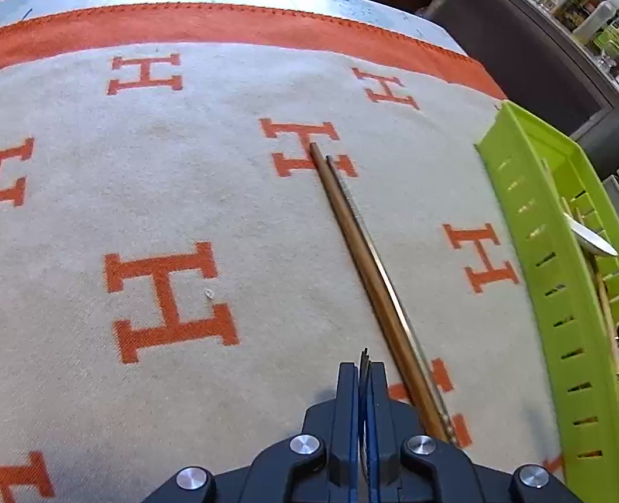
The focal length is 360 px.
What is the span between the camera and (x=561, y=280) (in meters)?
0.17

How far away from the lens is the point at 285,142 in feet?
0.62

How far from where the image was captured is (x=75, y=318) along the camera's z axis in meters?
0.12

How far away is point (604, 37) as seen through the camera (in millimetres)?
516

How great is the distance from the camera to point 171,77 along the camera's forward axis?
7.53 inches

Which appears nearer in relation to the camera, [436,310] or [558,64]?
[436,310]

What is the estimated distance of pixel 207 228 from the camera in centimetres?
15.1

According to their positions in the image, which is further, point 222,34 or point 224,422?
point 222,34

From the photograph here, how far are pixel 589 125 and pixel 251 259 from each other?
660 mm

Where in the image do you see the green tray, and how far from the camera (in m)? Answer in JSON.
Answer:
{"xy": [561, 262], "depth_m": 0.174}

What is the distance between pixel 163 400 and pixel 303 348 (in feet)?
0.19

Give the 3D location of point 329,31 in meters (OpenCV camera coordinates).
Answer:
(0.012, -0.196, 0.278)

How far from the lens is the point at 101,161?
14.9 centimetres

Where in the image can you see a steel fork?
(365, 355)

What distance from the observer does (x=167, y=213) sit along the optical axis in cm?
14.8

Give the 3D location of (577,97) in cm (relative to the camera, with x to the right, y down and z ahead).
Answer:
(48.4, -30.7, 49.3)

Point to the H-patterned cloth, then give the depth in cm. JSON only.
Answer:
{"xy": [168, 215], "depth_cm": 14.8}

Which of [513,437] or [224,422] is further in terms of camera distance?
[513,437]

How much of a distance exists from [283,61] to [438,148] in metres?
0.13

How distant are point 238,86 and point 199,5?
12.9 centimetres
